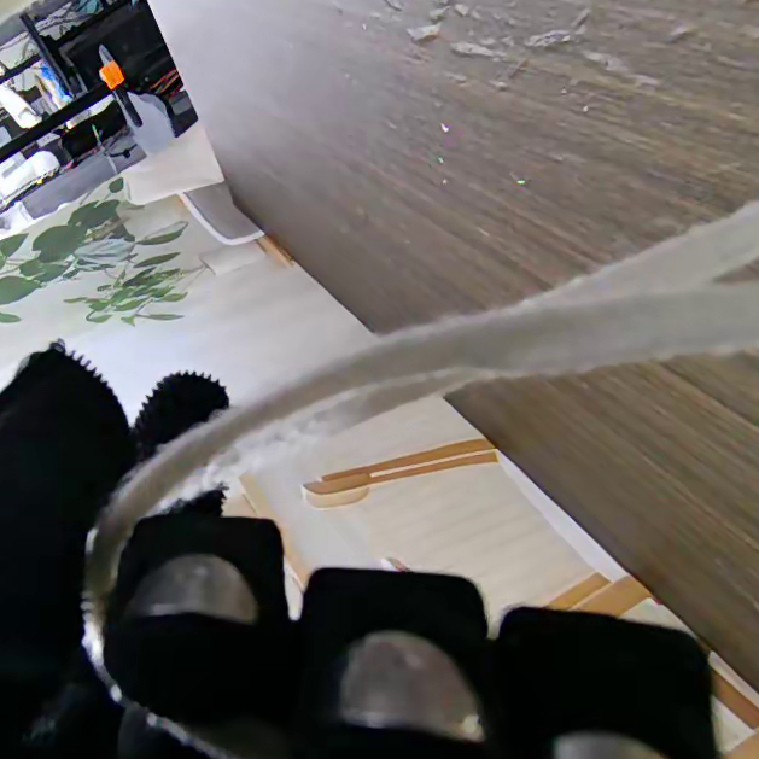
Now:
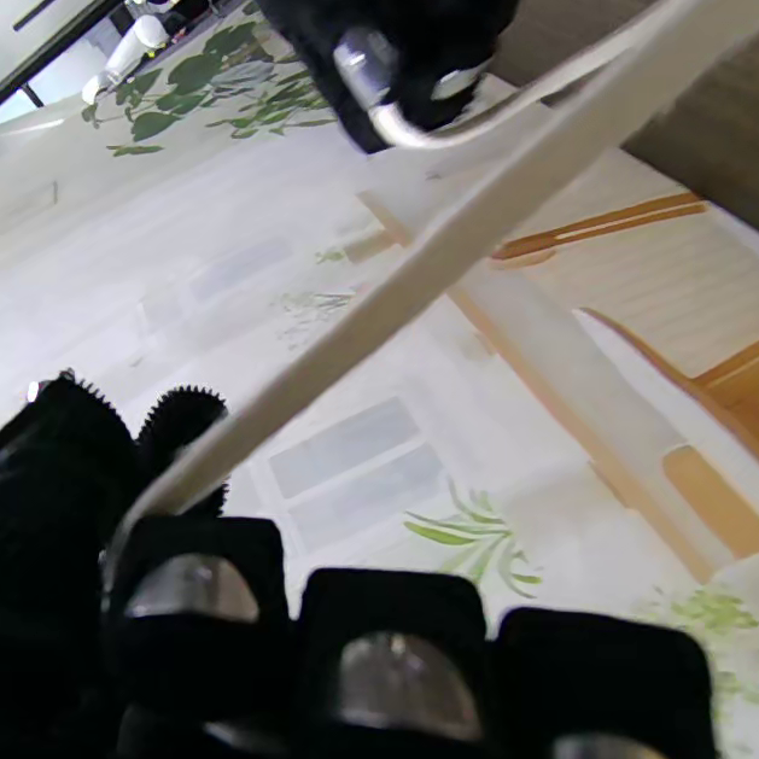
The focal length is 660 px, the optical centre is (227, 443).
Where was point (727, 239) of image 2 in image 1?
[514, 493]
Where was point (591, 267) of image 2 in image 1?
[400, 512]
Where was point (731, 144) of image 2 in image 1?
[513, 410]
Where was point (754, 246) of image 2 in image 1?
[537, 504]
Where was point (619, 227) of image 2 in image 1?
[425, 470]
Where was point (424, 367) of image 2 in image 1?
hidden
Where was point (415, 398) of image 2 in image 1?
hidden
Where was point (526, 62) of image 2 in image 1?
[353, 286]
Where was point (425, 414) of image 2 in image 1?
hidden
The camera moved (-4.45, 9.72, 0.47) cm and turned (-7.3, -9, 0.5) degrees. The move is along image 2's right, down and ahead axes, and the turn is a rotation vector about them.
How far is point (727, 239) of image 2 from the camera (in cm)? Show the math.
Match in image 1: (514, 493)
Lens distortion: small
Corrected for the turn = (514, 493) rotated by (7.3, 9, -0.5) degrees = (647, 406)
Disparity in y = 406 - 239 = 167 px
Pixels from centre = 406 - 443 = -37 px
Depth = (focal length * move down - pixels from centre * move ahead) / disparity = (660 * 9.72 - (-37) * 0.47) / 167 = (6415.2 - (-17.39)) / 167 = 6432.59 / 167 = 38.5 cm
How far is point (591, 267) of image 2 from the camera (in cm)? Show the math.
Match in image 1: (400, 512)
Lens distortion: small
Corrected for the turn = (400, 512) rotated by (7.3, 9, -0.5) degrees = (516, 427)
Disparity in y = 427 - 267 = 160 px
Pixels from centre = 427 - 443 = -16 px
Depth = (focal length * move down - pixels from centre * move ahead) / disparity = (660 * 9.72 - (-16) * 0.47) / 160 = (6415.2 - (-7.52)) / 160 = 6422.72 / 160 = 40.1 cm
